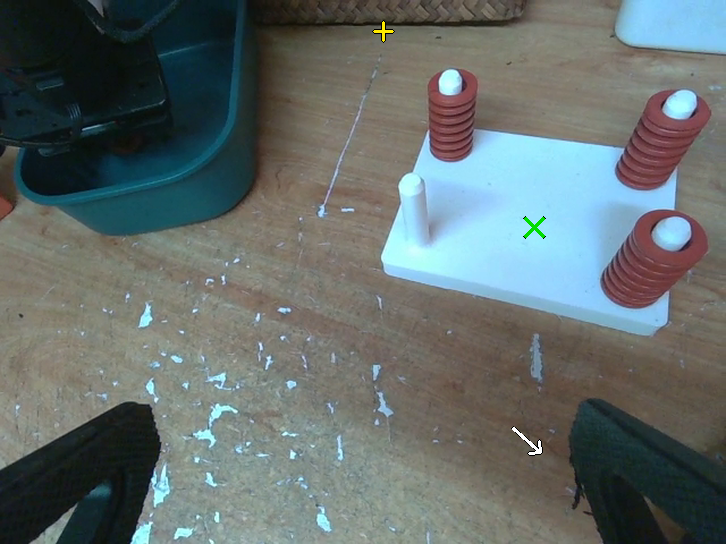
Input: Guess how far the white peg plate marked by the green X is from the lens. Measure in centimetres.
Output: 26.7 cm
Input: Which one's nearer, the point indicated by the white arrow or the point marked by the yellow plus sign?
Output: The point indicated by the white arrow
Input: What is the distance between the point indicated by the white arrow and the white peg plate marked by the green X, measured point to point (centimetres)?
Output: 12.8 cm
